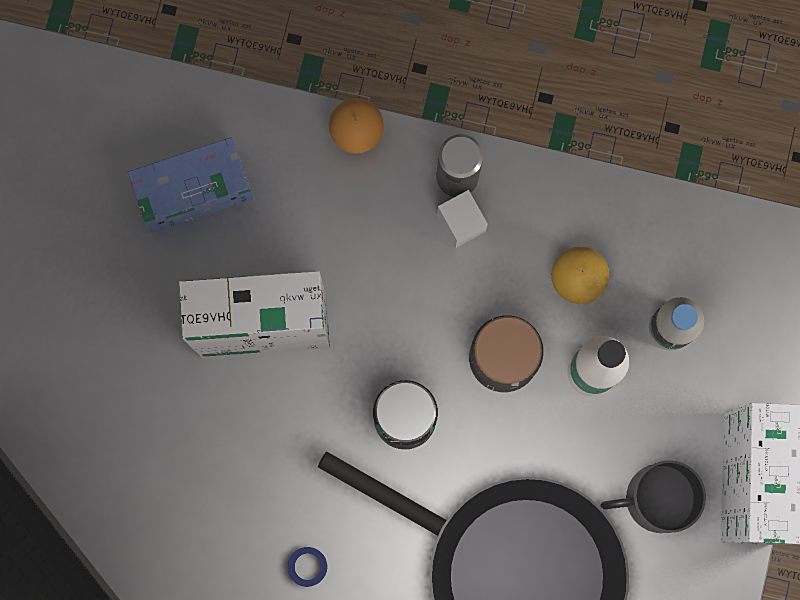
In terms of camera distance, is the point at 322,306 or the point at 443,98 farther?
the point at 443,98

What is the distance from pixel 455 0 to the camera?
10.642 ft

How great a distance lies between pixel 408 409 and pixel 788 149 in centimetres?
124.1

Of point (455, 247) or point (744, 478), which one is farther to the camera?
point (455, 247)

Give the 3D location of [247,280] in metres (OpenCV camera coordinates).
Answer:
(-0.173, -0.022, 2.149)

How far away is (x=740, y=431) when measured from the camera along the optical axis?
7.293 ft

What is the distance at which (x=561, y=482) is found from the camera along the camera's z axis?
7.509 ft

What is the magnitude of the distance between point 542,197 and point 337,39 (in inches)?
37.57

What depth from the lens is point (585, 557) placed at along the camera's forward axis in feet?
7.60

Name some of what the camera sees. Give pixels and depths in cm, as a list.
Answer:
- jar (506, 353): 225.5 cm

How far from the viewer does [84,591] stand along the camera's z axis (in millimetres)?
2304

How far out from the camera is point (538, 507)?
91.56 inches

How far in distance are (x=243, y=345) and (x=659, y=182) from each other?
56.5 centimetres

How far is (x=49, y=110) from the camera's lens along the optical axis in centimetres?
239.4

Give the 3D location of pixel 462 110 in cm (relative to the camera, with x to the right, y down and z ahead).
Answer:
(10.6, -32.2, 321.8)

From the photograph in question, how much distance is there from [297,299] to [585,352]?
341 millimetres

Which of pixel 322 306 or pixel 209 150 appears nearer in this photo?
pixel 322 306

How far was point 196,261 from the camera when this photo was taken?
2.37 metres
